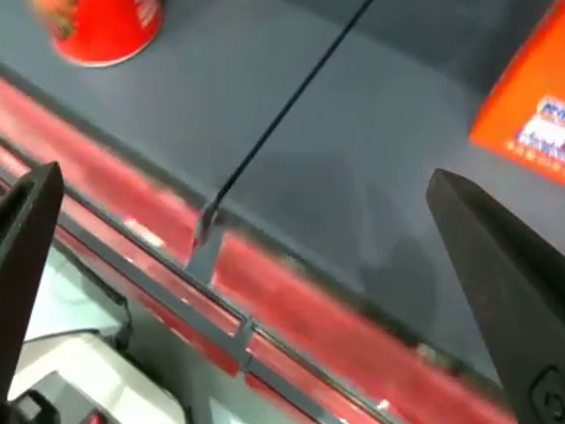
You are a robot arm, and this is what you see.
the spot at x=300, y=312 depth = 9.2 in.
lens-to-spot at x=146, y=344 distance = 38.7 in.
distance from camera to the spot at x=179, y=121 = 9.8 in.
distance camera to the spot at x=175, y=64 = 10.4 in.
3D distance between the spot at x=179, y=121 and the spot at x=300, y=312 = 4.6 in.
